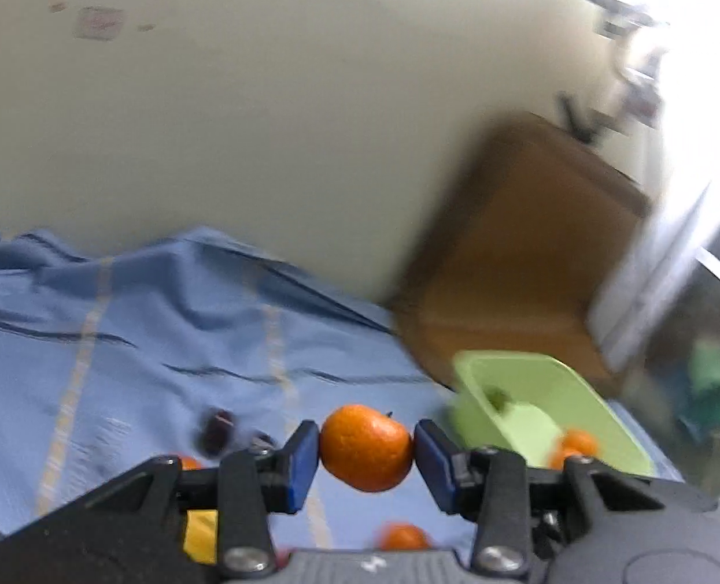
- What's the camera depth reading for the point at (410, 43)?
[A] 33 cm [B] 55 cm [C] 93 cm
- [A]
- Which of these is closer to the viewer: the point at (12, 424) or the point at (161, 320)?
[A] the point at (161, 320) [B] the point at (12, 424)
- [B]
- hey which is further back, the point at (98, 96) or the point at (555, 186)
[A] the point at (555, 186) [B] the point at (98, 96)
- [A]
